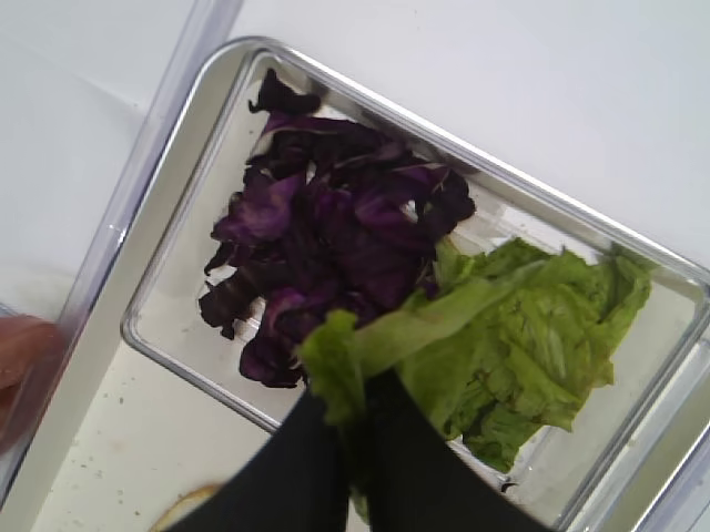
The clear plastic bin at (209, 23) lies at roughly 256 mm from the camera.
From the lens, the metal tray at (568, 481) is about 248 mm away.
